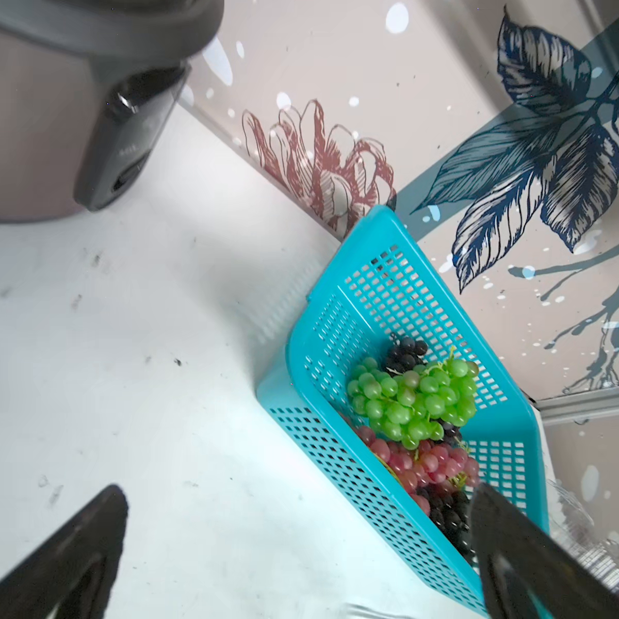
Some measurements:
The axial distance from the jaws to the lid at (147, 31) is 115 millimeters.
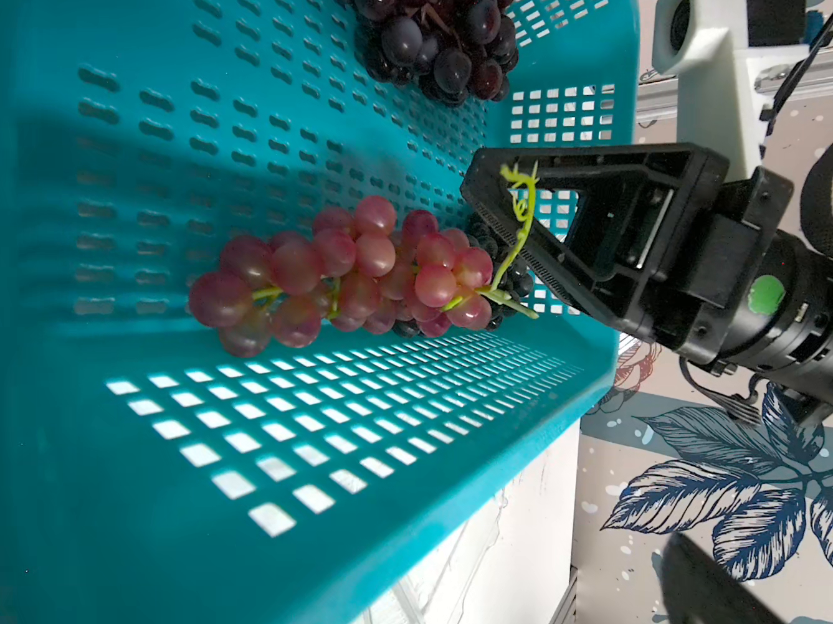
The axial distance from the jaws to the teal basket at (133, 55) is 93 millimeters.
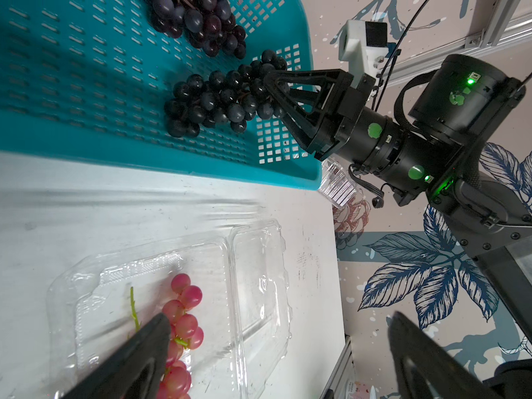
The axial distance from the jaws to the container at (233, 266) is 163 millimeters.
